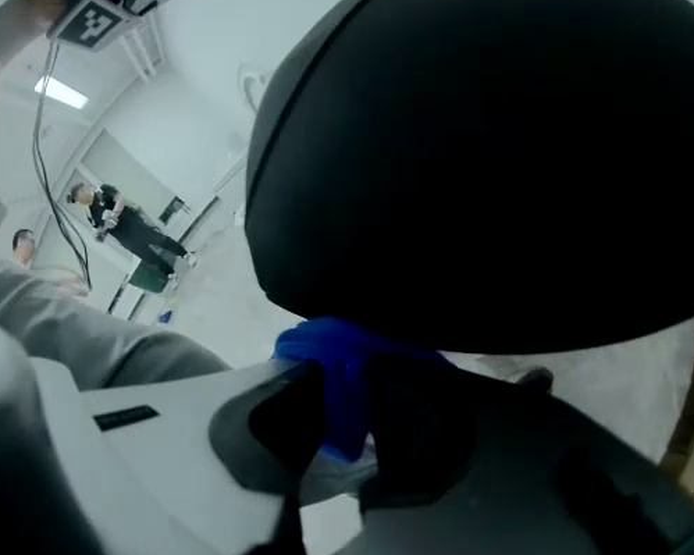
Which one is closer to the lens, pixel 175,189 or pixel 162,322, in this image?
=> pixel 162,322
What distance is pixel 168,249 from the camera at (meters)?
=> 2.04 m
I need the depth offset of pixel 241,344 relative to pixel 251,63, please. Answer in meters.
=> 0.56 m
